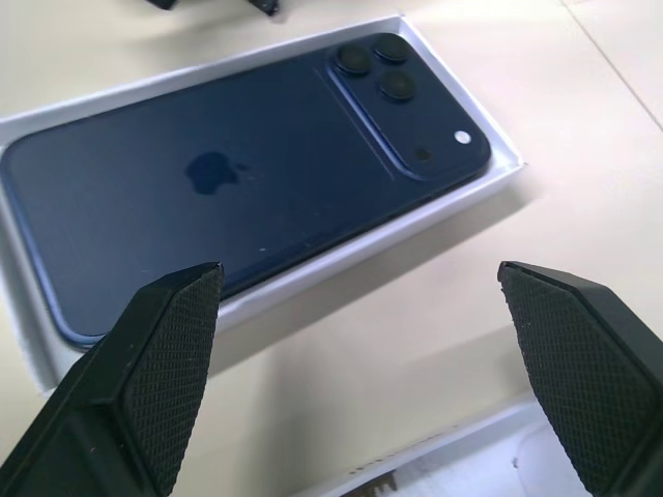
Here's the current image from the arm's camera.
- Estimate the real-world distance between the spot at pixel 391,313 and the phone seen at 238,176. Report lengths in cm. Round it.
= 7
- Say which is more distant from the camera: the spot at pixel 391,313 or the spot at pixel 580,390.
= spot at pixel 391,313
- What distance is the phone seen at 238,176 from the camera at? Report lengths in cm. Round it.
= 14
